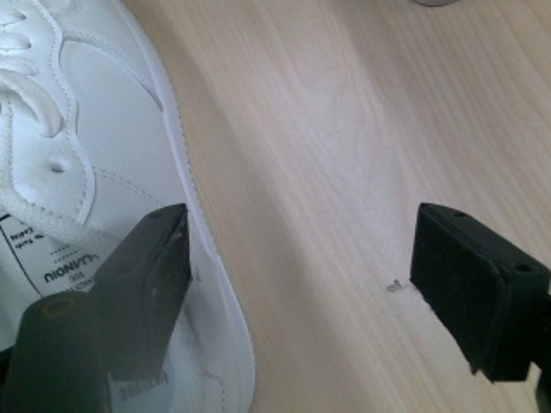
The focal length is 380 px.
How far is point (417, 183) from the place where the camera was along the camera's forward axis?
204mm

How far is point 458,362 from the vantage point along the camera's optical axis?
19.5 centimetres

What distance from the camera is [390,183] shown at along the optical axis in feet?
0.669

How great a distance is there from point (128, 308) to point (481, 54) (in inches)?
9.00

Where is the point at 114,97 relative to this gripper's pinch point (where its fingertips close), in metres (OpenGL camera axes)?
(-0.068, 0.048, -0.028)

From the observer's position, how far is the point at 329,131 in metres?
0.207

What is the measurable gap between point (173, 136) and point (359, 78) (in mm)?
109

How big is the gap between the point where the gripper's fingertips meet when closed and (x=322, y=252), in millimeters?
91

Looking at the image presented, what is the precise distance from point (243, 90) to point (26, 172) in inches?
5.26

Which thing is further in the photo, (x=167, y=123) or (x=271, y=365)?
(x=271, y=365)

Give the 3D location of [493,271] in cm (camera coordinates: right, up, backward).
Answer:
(4.2, -1.2, -7.2)

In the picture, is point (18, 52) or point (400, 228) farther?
point (400, 228)

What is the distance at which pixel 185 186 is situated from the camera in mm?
167

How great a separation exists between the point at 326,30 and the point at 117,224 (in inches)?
6.62

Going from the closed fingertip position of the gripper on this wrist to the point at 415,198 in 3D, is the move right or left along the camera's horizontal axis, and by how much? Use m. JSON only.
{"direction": "right", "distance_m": 0.069}

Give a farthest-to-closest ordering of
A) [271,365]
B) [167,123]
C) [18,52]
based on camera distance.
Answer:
[271,365] > [167,123] > [18,52]

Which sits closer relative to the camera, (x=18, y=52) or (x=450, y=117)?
(x=18, y=52)

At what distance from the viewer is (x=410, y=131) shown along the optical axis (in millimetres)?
207

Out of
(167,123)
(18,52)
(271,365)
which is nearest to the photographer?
(18,52)

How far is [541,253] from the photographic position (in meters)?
0.201

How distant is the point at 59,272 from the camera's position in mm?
134

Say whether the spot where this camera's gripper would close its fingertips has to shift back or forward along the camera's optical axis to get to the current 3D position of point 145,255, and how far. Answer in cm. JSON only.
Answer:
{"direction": "back", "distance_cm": 3.8}

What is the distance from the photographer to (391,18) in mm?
214

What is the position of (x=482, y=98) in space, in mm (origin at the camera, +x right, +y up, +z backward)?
(115, 60, -209)

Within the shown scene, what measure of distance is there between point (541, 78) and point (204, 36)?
0.191 meters

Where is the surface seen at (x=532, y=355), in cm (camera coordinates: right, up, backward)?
(4.9, -2.9, -7.2)

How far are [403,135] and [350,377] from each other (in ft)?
0.435
